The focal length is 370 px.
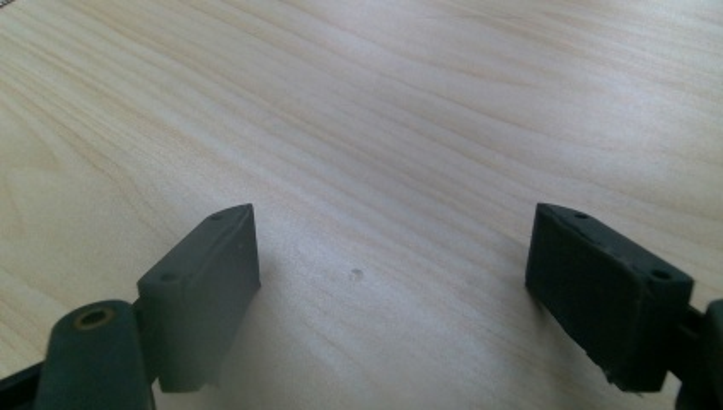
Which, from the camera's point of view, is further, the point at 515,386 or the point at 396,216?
the point at 396,216

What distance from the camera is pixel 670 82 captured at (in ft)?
0.460

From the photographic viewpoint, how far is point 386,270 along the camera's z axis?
0.344 feet

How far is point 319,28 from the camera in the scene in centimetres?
15.7

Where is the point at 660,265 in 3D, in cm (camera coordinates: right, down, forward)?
(5.2, 1.1, 6.4)

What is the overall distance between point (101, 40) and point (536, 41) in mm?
182

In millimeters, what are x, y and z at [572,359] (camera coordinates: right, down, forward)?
(54, 39, 93)

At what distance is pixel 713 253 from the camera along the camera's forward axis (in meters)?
0.107

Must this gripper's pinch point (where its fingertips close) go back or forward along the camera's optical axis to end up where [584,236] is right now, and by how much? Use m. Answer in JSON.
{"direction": "back", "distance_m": 0.039}

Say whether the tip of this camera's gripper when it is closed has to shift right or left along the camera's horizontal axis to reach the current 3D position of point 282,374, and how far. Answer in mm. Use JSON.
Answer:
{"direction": "left", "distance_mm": 28}

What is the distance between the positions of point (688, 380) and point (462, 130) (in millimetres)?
90

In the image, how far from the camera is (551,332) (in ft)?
0.316

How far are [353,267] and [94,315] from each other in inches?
2.45

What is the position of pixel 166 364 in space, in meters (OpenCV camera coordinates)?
(-0.033, 0.027, 0.062)

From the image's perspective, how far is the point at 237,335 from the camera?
0.316ft

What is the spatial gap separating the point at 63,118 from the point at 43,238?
49mm

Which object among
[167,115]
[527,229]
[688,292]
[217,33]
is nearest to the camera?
[688,292]

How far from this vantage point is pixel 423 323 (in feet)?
0.321

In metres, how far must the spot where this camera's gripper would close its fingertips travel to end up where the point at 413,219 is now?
0.007

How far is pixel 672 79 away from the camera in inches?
5.56

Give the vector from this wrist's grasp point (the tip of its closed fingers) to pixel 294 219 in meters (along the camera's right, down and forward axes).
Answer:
(-0.029, -0.002, 0.000)

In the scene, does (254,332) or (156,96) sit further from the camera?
(156,96)

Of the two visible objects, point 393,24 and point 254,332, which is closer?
point 254,332

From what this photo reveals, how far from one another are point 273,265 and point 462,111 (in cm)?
8.5

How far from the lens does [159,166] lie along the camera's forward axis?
0.123 metres

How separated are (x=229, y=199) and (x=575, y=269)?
0.314 feet

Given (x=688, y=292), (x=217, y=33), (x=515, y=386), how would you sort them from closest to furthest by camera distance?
(x=688, y=292), (x=515, y=386), (x=217, y=33)
